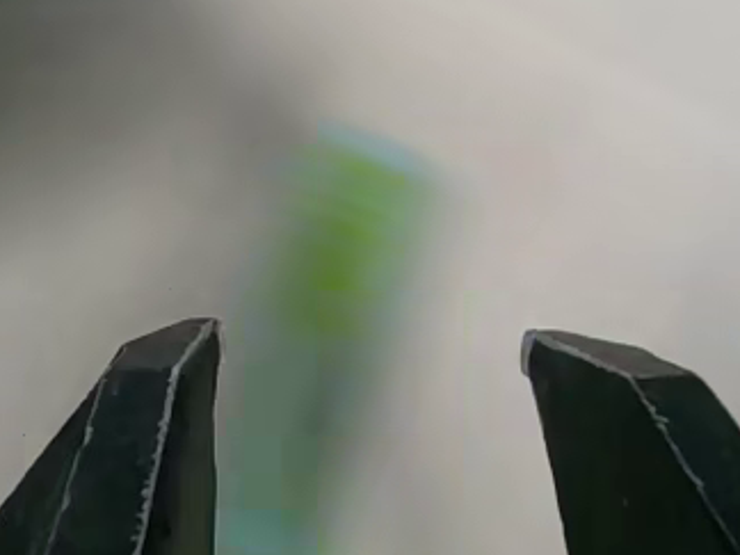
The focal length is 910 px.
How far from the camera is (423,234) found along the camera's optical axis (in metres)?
0.17

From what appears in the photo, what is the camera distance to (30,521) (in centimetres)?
6.4

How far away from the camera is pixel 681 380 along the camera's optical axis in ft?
0.26

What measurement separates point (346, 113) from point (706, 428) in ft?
0.40

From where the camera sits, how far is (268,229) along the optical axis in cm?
16.9

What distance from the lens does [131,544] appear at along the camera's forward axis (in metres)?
0.06

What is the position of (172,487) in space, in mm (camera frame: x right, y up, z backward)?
(-15, -16, -69)

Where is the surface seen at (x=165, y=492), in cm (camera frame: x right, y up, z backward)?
(-1.5, -1.6, -6.7)

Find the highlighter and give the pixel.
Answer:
[330,279]

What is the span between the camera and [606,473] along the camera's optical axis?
8.2 centimetres

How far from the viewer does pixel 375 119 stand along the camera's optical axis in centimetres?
18.4

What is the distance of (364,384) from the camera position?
0.514 ft
